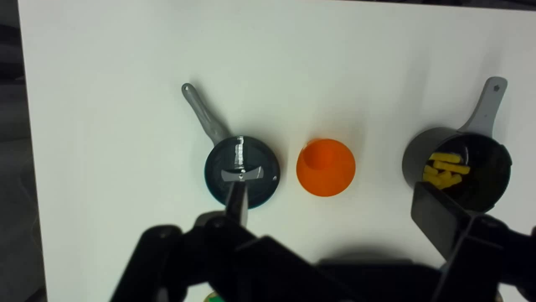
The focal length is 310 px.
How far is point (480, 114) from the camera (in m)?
0.396
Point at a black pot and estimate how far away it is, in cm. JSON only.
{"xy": [477, 192], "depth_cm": 44.1}
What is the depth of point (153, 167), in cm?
50.3
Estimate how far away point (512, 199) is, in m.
0.498
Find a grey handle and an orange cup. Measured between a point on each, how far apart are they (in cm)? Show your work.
Grey handle: pixel (216, 131), depth ≈ 46.0 cm
Orange cup: pixel (326, 162), depth ≈ 48.3 cm
Offset across the image ≈ 17.5 cm
Depth offset = 48.3 - 46.0 = 2.3 cm
Distance = √(offset across the image² + depth offset²) = √(17.5² + 2.3²) = 17.7 cm
